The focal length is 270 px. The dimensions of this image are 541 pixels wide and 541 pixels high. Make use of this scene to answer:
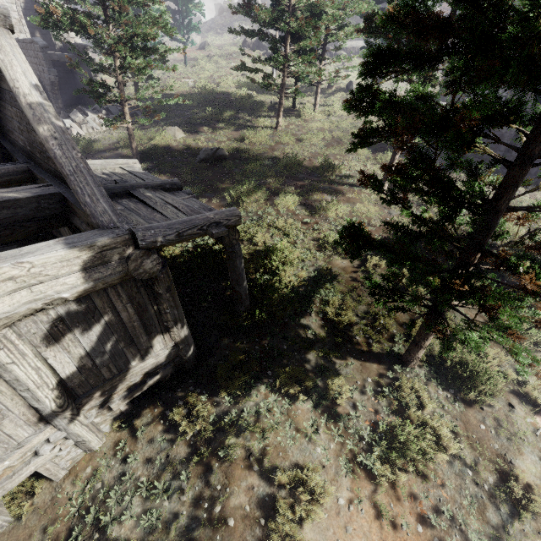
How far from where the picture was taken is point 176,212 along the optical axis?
5742 mm

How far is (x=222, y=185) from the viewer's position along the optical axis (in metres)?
14.1

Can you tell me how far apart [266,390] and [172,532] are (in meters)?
2.96

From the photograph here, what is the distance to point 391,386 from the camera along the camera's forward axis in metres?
6.94

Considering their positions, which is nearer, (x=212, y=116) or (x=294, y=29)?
(x=294, y=29)

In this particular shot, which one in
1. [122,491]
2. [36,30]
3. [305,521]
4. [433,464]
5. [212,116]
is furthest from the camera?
[36,30]

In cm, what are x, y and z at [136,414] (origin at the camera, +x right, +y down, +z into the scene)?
(-303, 326, 612)

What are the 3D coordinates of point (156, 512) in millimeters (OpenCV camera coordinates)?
(-2062, 4393, 4906)

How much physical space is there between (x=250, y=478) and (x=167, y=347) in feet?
10.2

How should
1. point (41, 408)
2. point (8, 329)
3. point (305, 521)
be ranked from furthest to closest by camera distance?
point (305, 521)
point (41, 408)
point (8, 329)

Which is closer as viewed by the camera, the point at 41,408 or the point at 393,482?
the point at 41,408

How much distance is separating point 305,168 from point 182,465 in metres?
14.9

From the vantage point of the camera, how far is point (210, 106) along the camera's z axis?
2370cm

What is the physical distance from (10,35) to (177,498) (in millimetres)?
9497

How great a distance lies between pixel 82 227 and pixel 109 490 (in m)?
5.13

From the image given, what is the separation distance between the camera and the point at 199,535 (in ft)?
15.3

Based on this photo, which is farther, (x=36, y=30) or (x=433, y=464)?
(x=36, y=30)

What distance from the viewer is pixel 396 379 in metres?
7.09

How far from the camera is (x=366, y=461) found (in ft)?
18.4

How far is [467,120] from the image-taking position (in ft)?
9.55

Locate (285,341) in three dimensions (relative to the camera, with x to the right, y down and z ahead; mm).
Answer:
(413, 1992, 7543)

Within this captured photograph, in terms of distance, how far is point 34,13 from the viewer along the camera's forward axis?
986 inches

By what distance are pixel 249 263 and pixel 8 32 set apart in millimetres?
7623
